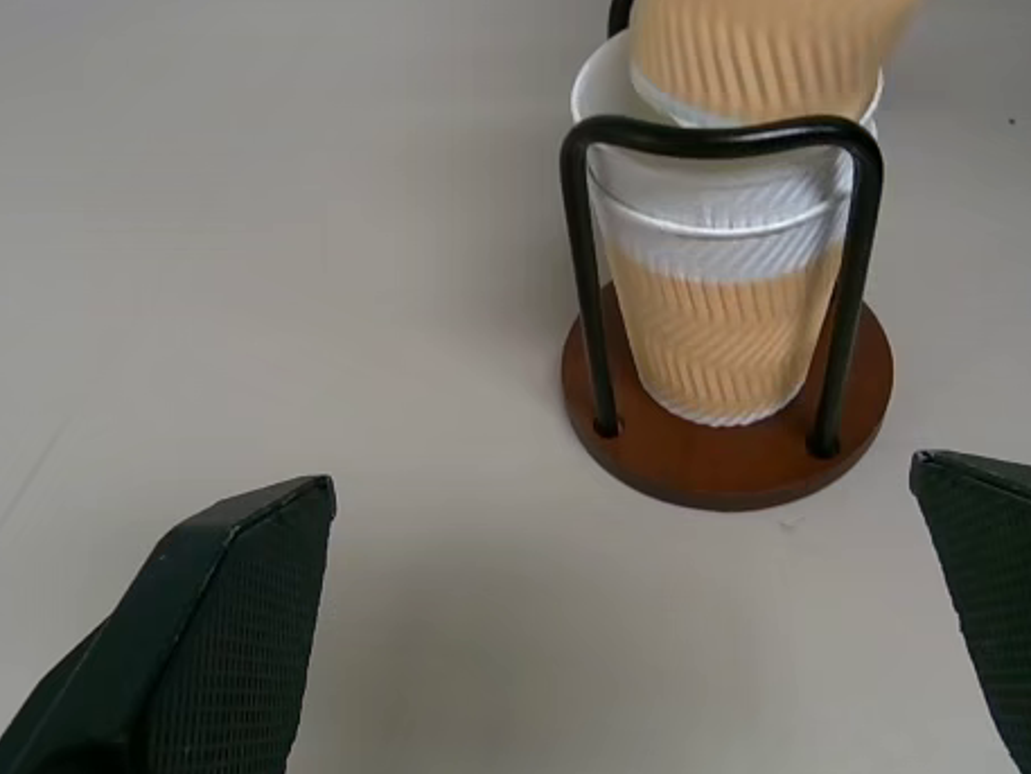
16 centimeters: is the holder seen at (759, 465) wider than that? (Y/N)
N
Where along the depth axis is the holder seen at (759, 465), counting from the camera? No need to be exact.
25 centimeters
